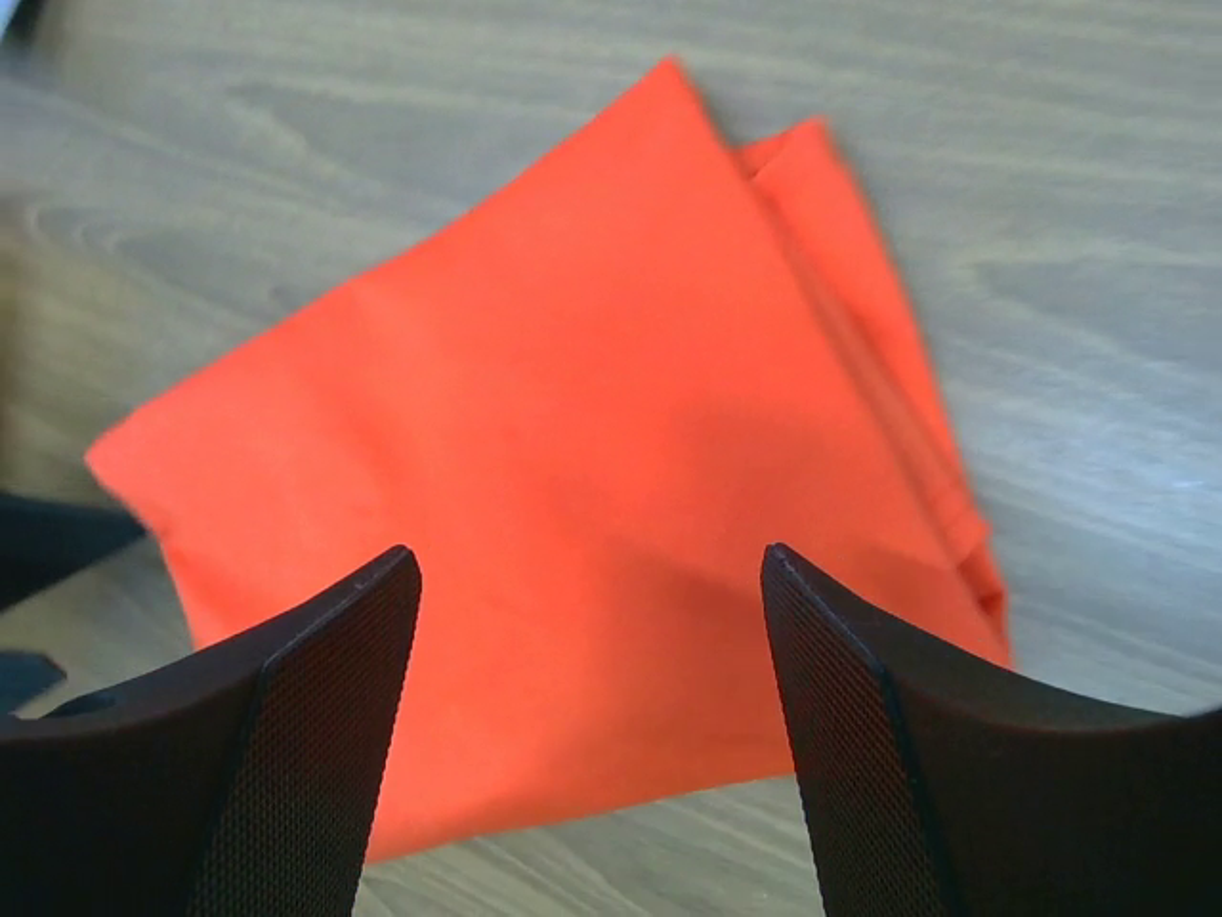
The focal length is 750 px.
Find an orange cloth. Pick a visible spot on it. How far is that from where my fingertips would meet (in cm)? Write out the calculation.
Where the fingertips would meet: pixel (585, 562), depth ≈ 14.9 cm
Orange cloth: pixel (642, 373), depth ≈ 22.5 cm
Ahead = object depth − fingertip depth = 22.5 − 14.9 = 7.6 cm
Right of the fingertips ≈ 1.4 cm
Down from the fingertips ≈ -4.6 cm
Straight-line distance = √(ahead² + right² + down²) = √(7.6² + 1.4² + (-4.6)²) = 9.0 cm
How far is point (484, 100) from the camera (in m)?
0.26
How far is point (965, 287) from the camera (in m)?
0.21
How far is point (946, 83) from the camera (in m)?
0.21
